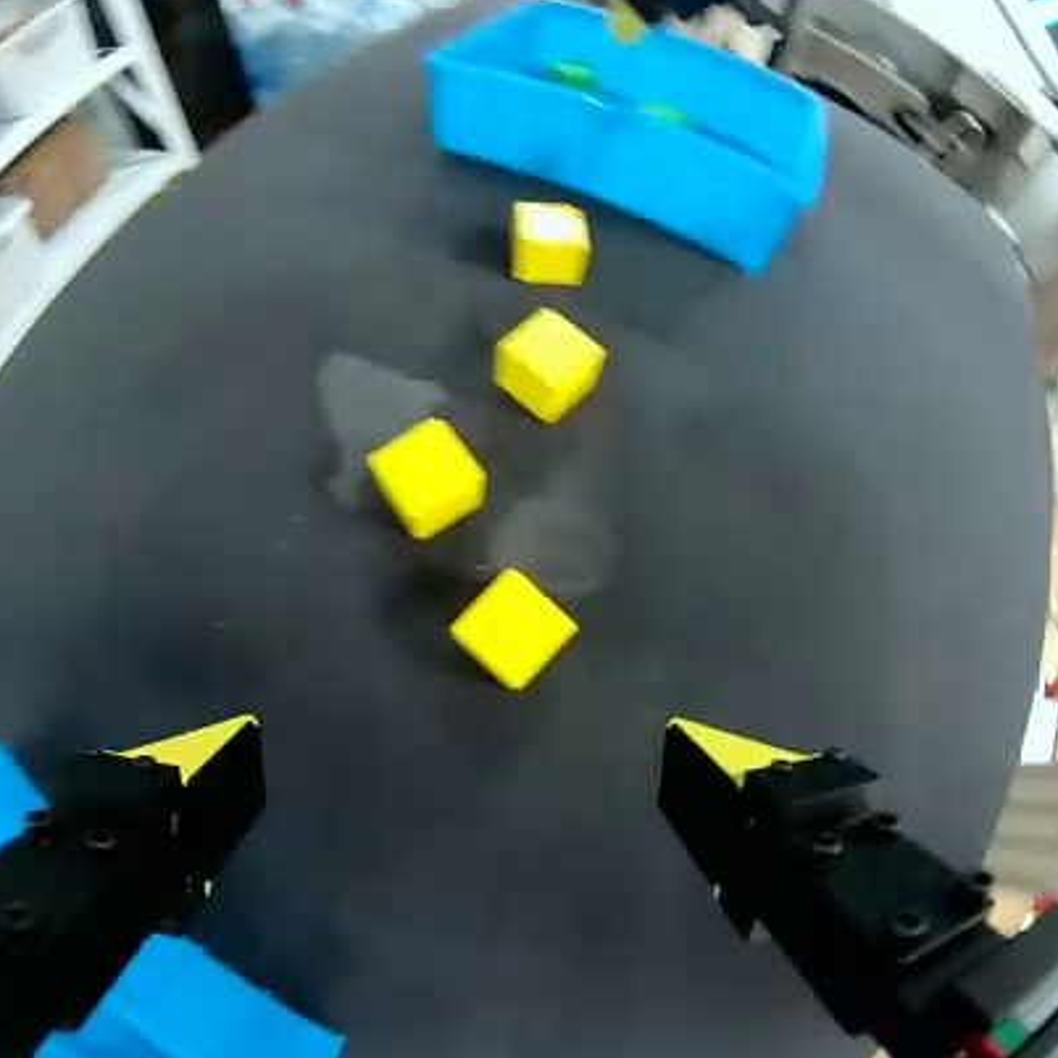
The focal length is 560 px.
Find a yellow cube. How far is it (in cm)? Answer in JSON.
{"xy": [514, 630], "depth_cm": 18.7}
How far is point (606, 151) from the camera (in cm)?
24.8
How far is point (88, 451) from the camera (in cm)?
24.3
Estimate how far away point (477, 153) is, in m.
0.293
